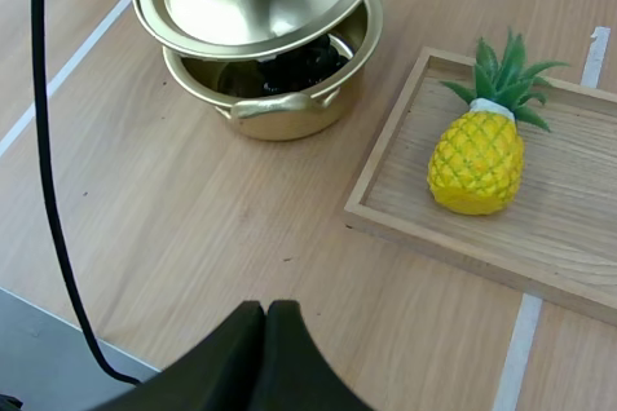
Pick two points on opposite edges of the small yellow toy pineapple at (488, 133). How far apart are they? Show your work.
Actual span ~ 12.3 cm
Endpoints: (468, 213), (513, 38)
Span in pixels = sqrt((513 - 468)**2 + (213 - 38)**2) = 181 px
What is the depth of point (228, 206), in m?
0.384
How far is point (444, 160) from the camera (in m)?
0.313
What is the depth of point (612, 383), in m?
0.292
